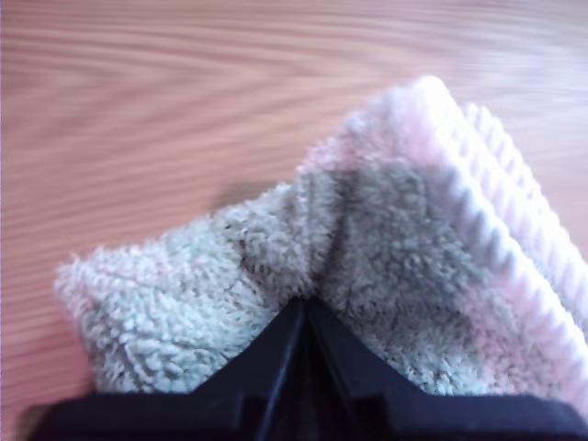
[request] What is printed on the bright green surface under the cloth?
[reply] The surface under the cloth isn't bright green; it is a brownish wood-grain surface.
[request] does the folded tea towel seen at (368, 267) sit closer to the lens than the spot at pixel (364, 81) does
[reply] Yes.
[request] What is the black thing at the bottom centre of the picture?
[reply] The robot's gripper
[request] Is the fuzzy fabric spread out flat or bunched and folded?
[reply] The fuzzy fabric is bunched and folded over itself.
